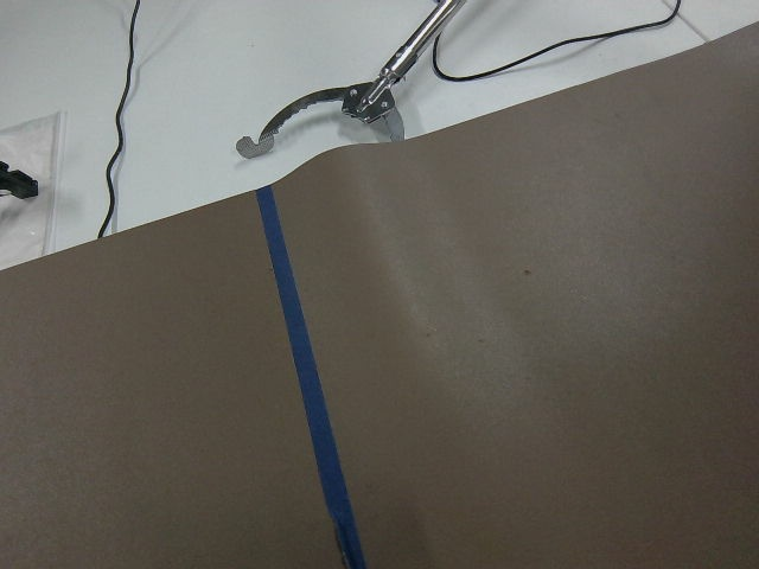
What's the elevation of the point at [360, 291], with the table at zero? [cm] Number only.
10.8
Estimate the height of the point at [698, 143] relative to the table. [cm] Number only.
10.9
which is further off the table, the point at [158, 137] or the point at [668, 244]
point at [668, 244]
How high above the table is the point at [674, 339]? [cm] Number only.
11.0
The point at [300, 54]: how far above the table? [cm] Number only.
0.0
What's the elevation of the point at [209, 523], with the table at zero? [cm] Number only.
10.8
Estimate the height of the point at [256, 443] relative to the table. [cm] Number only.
10.8
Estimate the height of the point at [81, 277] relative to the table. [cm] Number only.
10.6
